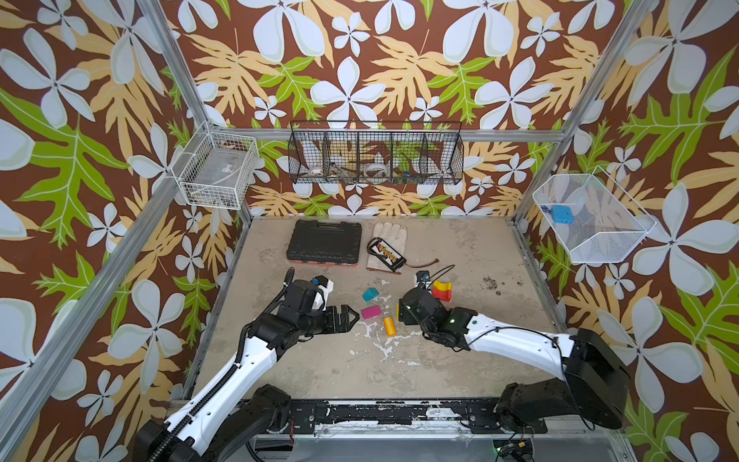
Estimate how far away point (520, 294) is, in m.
1.00
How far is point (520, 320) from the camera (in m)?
0.94
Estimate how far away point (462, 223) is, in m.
1.22
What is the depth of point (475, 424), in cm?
74.5
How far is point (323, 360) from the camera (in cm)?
86.0
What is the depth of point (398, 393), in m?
0.80
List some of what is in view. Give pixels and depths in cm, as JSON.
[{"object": "orange cylinder wood block", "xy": [391, 329], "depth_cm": 90.2}, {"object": "black plastic tool case", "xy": [310, 241], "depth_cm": 109.4}, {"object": "red black cable with plug", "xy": [437, 260], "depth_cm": 108.3}, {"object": "black base mounting rail", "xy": [448, 416], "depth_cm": 76.5}, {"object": "magenta wood block", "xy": [368, 313], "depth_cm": 95.8}, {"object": "white work glove", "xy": [394, 235], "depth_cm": 115.1}]
